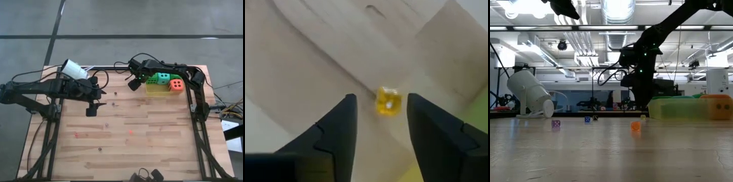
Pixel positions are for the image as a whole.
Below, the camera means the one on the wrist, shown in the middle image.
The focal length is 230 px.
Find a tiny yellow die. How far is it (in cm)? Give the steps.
Location: (387, 101)
Edge pixels: (387, 115), (390, 88)
Apparent span = √((390 − 387)² + (115 − 88)²) = 27 px
True span ≈ 1.7 cm
Distance from the camera = focal length × true span ÷ apparent span = 230 × 1.7 ÷ 27 = 14.5 cm
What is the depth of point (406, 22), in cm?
13.7
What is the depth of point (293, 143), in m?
0.06
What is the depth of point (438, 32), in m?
0.14
